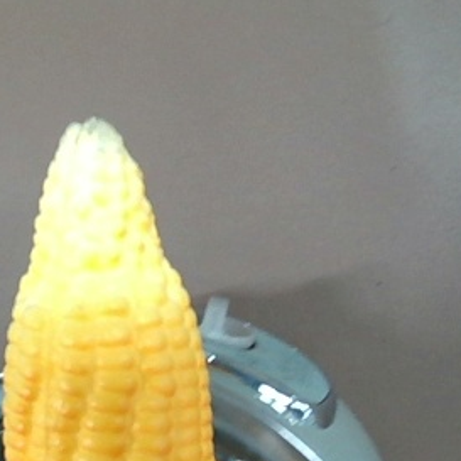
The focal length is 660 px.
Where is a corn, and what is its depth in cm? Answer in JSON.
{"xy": [105, 377], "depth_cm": 11.3}
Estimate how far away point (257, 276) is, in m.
0.362
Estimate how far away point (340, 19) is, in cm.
33.9
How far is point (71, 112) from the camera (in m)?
0.378
